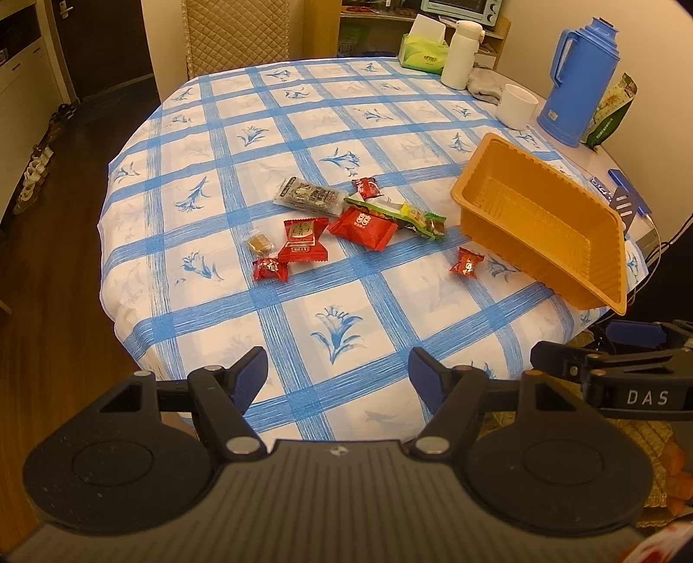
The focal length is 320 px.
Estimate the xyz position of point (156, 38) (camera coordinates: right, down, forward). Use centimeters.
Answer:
(-80.7, -104.5, 96.8)

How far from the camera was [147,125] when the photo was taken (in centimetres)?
49.4

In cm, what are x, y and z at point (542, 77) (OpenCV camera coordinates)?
(94.0, -90.6, 105.5)

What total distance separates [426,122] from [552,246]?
0.324 metres

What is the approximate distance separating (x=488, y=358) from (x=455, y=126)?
1.491 feet

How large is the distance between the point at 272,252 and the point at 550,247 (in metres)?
0.389

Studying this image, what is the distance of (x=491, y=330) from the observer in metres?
0.324

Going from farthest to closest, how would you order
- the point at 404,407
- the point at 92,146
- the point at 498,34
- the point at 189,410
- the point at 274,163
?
the point at 92,146 > the point at 498,34 > the point at 274,163 > the point at 404,407 > the point at 189,410

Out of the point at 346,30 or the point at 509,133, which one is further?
the point at 346,30

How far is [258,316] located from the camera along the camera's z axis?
315 millimetres

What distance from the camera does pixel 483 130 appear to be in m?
0.561

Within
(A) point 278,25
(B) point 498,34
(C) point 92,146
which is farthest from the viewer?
(C) point 92,146

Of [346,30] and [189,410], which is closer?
[189,410]

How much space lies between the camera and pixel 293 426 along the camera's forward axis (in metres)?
0.260

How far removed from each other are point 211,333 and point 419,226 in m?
0.254

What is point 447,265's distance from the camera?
36.8cm

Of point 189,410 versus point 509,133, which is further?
point 509,133

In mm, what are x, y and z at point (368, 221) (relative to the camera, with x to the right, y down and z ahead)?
(34, -58, 357)

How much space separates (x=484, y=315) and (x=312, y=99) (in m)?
0.492

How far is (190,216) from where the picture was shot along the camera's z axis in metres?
0.377

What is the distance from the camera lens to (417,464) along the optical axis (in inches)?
2.12

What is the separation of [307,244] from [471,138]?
41.7 centimetres

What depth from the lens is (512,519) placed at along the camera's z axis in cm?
3.6
